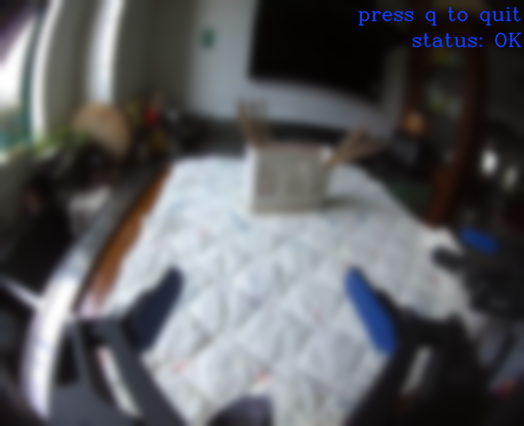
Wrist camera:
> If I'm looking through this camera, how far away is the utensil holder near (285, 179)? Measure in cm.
40.1 centimetres
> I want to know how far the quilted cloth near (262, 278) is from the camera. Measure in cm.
28.9 centimetres
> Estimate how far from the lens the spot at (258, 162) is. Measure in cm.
37.2 centimetres
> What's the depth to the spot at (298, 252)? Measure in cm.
34.1 centimetres
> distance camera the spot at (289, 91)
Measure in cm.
108.5 centimetres
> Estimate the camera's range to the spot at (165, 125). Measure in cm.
77.1 centimetres
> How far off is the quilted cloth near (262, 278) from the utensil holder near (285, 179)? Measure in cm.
20.5 centimetres
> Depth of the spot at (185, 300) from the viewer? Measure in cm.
24.2 centimetres
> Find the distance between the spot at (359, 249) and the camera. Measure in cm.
36.0 centimetres
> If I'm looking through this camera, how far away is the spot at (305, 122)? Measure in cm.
120.9 centimetres
